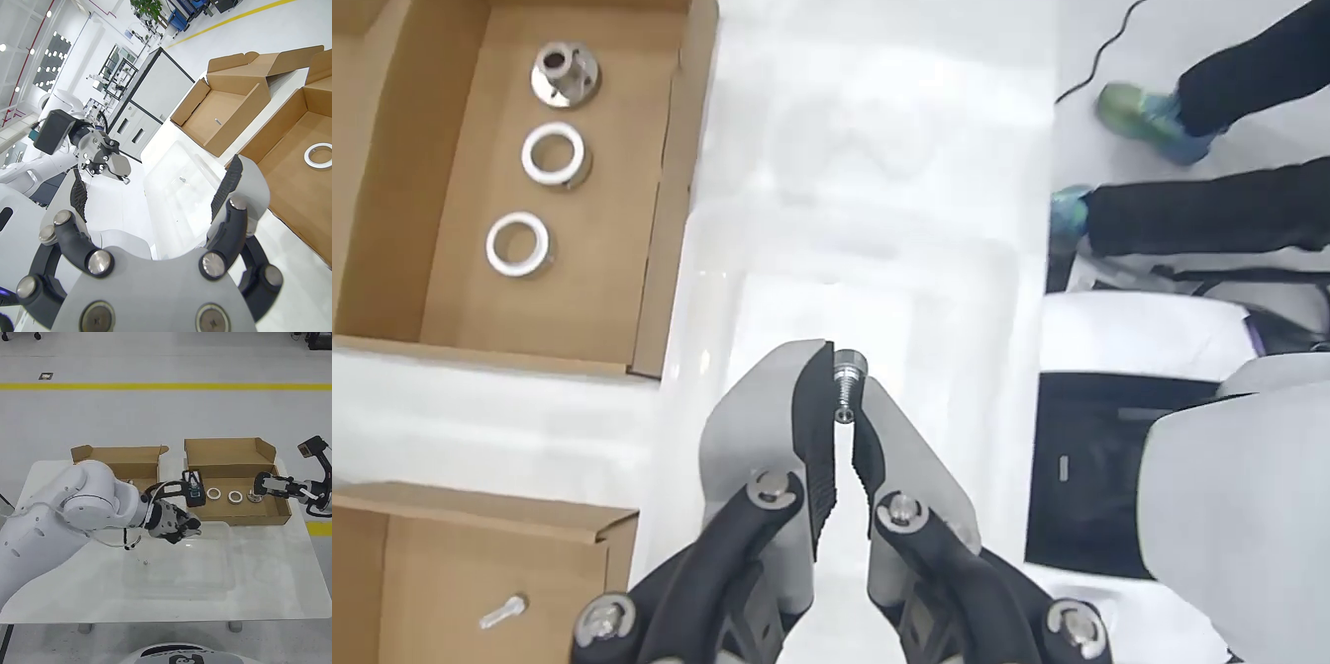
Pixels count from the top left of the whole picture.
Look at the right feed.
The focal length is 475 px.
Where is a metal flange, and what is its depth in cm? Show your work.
Position in the image: (564, 74)
Edge pixels: (530, 74), (600, 74)
Size in pixels = 600 − 530 = 70 px
Actual size ≈ 5.5 cm
Depth = focal length × actual size / size in pixels = 475 × 5.5 / 70 = 37.3 cm
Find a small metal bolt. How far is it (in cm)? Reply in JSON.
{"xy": [847, 383], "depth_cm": 13.4}
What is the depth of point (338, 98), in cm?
41.3
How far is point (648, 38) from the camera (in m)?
0.380
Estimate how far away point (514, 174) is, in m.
0.374
